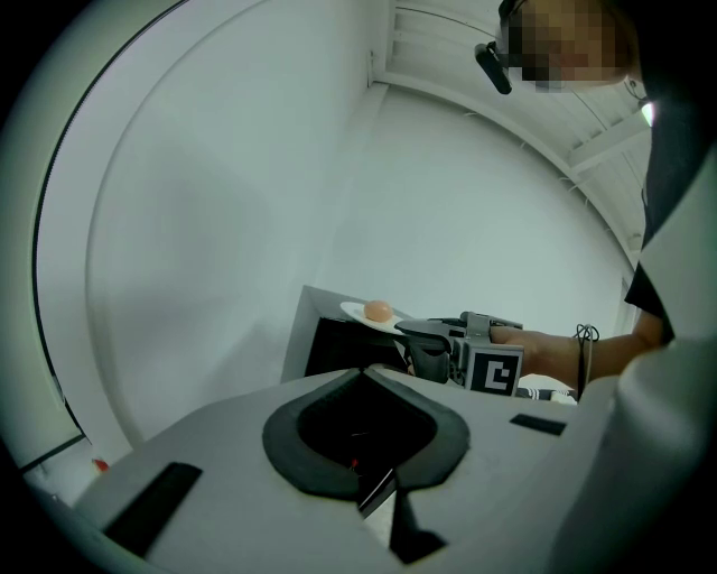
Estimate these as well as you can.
1. What is the distance between the camera and point column 292, row 240? Give it in inches. Tell me briefly.
From the lens, point column 292, row 240 is about 34.1 in away.
2. What is the distance between the camera and point column 510, row 237? Give it in inches. Tell me briefly.
From the lens, point column 510, row 237 is about 37.5 in away.
3. What is the distance between the camera and point column 416, row 289? Give it in inches. Tell me briefly.
From the lens, point column 416, row 289 is about 39.2 in away.
4. What is the distance between the camera and point column 286, row 140? Give it in inches. Tell me briefly.
From the lens, point column 286, row 140 is about 19.7 in away.
5. What is the distance between the camera and point column 415, row 288? Give it in inches. Tell me briefly.
From the lens, point column 415, row 288 is about 39.2 in away.
